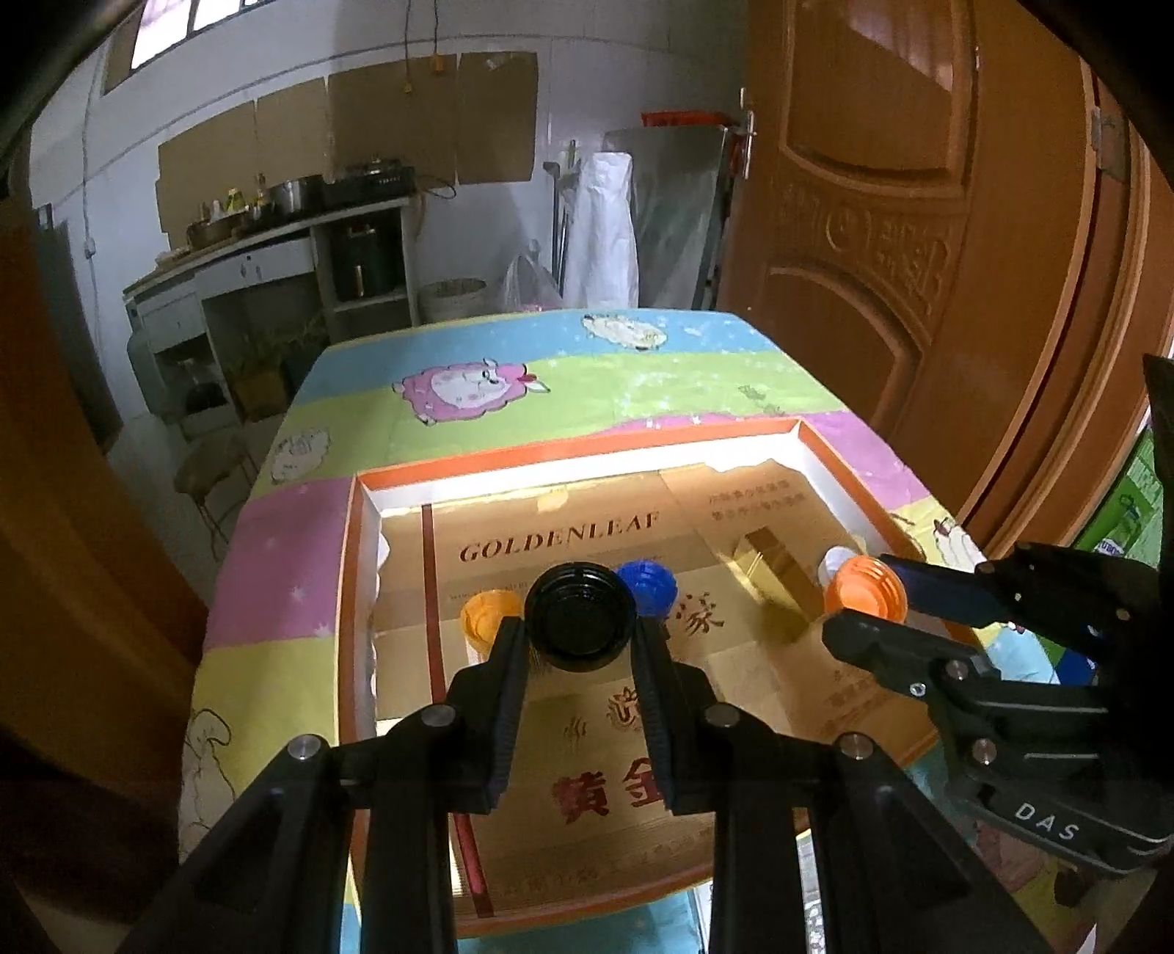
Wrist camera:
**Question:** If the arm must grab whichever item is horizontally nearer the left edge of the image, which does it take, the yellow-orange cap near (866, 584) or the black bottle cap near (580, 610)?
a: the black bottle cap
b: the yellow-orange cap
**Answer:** a

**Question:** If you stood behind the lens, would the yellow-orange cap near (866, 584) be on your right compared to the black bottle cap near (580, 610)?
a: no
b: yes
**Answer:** b

